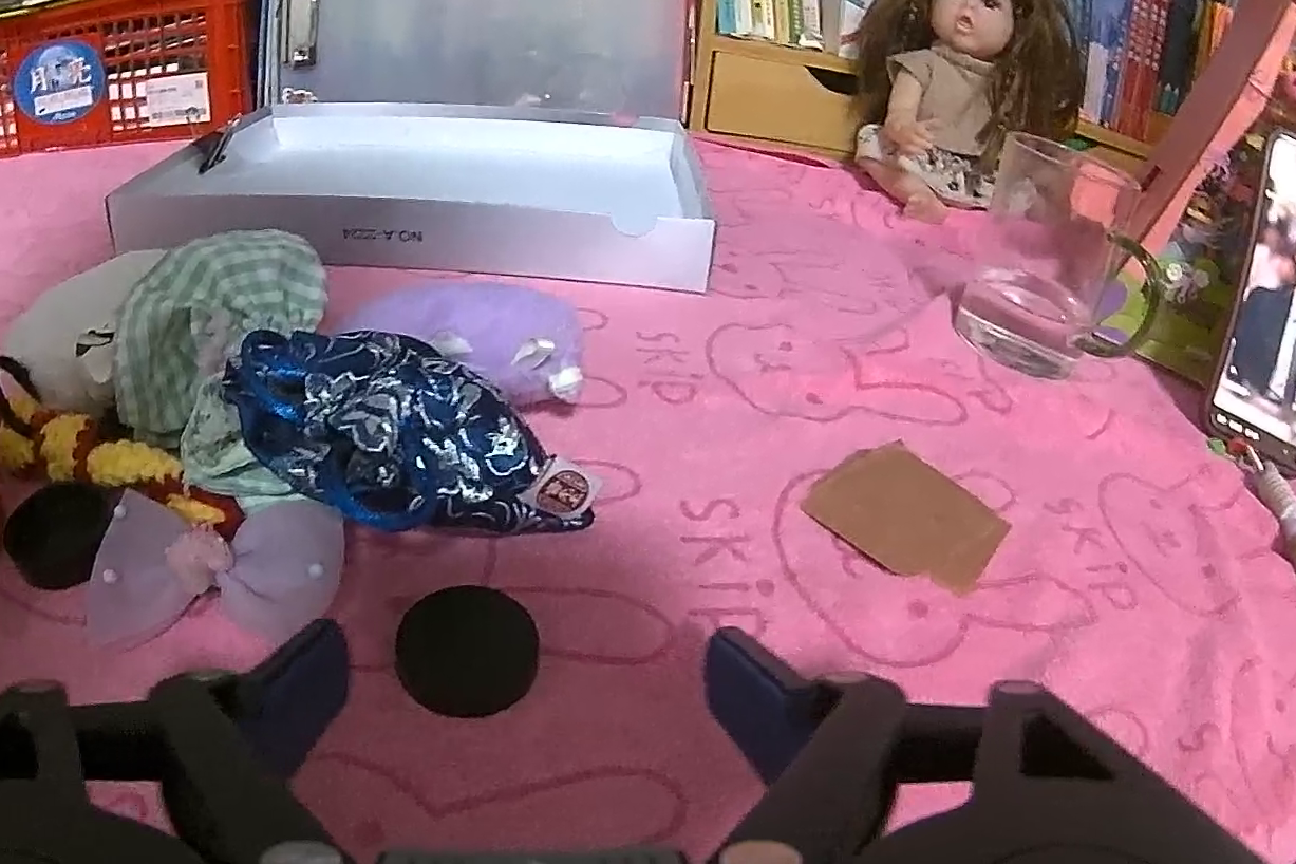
Which side of the photo is the lilac bow not on, left or right? right
Which side edge, left or right, would the blue patterned pouch leave the frame through if it took the shortest horizontal path out? left
In top-left-origin pixel coordinates, would checking whether the y of the blue patterned pouch is below the y of the black round disc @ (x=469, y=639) numerically return true? yes
Say the blue patterned pouch is blown rightward. Does it drift toward the edge or the middle of the image? the middle
